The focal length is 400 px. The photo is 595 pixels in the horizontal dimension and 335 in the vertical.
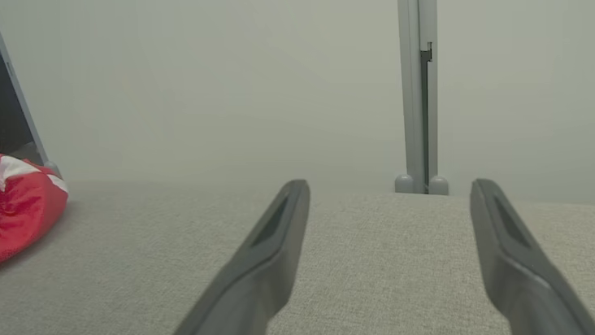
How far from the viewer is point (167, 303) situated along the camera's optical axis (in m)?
0.346

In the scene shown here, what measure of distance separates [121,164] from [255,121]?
1.388 ft

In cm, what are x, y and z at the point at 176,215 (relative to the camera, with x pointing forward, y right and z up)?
(50.1, -13.5, -5.4)

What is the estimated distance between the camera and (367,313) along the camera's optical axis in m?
0.288

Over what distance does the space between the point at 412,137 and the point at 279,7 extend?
36.4 centimetres

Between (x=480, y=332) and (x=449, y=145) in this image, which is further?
(x=449, y=145)

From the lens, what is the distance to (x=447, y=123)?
2.416 feet

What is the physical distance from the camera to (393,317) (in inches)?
10.99

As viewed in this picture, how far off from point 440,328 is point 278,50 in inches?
26.58

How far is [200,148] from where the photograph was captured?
1.011 m

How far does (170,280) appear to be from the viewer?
0.375 meters

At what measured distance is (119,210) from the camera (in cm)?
54.5

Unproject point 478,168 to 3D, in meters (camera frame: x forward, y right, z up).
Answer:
(0.742, 0.354, -0.004)

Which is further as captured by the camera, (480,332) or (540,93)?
(540,93)

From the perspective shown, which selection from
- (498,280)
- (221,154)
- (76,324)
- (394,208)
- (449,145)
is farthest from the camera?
(221,154)

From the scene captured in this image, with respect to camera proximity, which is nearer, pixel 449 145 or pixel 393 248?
pixel 393 248

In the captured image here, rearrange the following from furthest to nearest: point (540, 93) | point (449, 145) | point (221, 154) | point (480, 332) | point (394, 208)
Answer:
1. point (221, 154)
2. point (449, 145)
3. point (540, 93)
4. point (394, 208)
5. point (480, 332)

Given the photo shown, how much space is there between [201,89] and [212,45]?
105mm

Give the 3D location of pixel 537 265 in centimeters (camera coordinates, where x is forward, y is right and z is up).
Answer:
(6.9, 4.5, -1.9)

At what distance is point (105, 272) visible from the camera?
1.324 feet

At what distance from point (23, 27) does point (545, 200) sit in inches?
48.92

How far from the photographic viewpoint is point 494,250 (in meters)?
0.077

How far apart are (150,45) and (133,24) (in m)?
0.055
